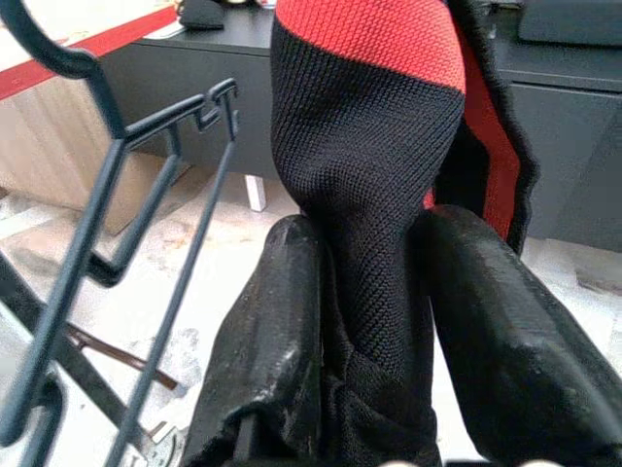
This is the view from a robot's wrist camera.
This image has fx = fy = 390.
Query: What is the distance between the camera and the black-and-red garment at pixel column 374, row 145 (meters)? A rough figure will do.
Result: Approx. 0.08 meters.
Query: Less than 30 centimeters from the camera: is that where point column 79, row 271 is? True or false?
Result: True.
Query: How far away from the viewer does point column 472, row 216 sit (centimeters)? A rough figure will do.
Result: Approx. 8 centimeters.
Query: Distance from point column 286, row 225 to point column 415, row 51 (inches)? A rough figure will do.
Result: Approx. 2 inches.
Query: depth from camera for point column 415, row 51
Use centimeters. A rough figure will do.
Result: Approx. 8 centimeters.
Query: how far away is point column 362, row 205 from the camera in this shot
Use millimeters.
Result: Approx. 83 millimeters.
